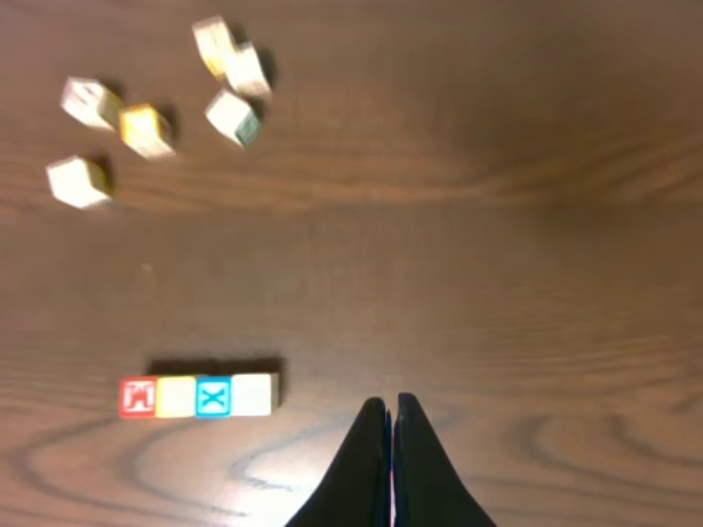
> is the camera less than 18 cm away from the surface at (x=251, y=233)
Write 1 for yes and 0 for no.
0
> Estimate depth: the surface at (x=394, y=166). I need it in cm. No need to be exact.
roughly 43 cm
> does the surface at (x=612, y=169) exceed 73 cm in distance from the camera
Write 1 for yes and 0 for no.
0
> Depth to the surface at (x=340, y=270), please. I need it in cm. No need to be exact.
roughly 42 cm
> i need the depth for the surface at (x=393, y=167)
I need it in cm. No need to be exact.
roughly 43 cm
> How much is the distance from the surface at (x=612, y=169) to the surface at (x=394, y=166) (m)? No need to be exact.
roughly 0.19 m
